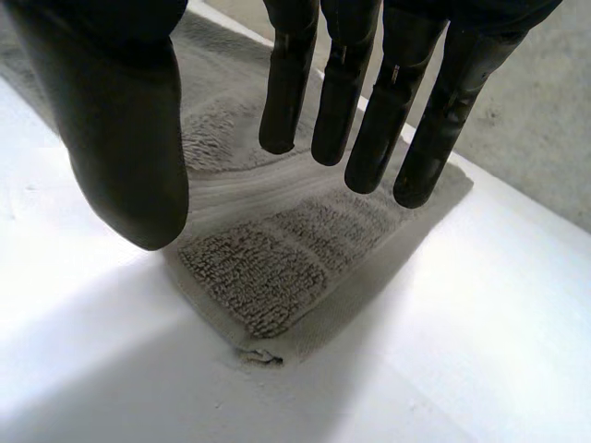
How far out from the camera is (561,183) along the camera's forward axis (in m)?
0.543

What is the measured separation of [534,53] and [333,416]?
612 mm

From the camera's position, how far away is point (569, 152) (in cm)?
53.0

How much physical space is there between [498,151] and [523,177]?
5.5cm

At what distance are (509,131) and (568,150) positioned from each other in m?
0.084

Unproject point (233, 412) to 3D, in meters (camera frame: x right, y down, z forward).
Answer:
(-0.017, 0.057, 0.106)

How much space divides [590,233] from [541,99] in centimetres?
21.2

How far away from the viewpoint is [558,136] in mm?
533

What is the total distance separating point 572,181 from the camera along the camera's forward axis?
53.6 cm

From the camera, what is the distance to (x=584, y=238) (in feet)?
1.682

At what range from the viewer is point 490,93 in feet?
1.865

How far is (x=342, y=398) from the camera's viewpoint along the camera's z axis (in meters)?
0.127

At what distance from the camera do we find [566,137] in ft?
1.733

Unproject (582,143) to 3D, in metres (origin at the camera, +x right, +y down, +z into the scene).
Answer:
(0.418, -0.108, 0.519)

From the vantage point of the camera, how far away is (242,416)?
0.349 ft

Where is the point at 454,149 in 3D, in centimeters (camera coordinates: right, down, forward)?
(27.6, -11.7, 61.6)

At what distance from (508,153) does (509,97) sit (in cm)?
8.6

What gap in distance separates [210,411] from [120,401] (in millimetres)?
24
